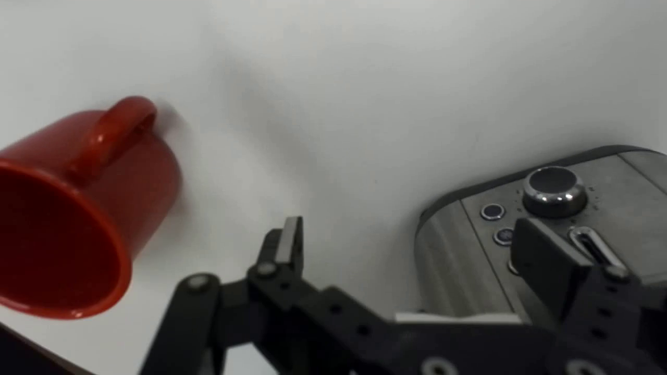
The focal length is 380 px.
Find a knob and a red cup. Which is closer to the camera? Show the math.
Knob: pixel (553, 191), depth ≈ 17.6 cm
Red cup: pixel (151, 172), depth ≈ 20.7 cm
Depths: 17.6 < 20.7
Answer: knob
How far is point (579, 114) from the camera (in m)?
0.208
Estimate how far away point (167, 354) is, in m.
0.082
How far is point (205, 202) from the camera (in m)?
0.251
